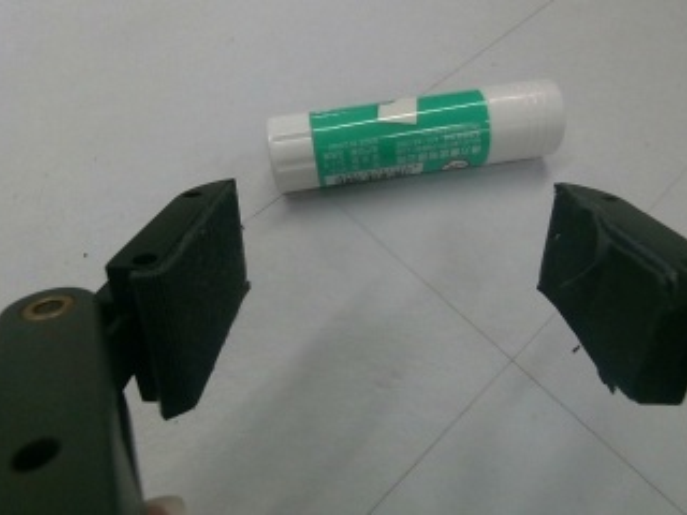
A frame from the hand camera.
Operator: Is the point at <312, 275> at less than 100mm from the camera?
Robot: no
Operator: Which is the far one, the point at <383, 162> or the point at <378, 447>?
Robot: The point at <383, 162> is more distant.
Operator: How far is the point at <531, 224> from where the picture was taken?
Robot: 152mm or so.
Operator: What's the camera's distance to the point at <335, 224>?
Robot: It's about 159mm away.
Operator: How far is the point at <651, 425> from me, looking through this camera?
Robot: Its depth is about 121mm.
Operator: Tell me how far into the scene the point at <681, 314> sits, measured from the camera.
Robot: Depth: 71mm.
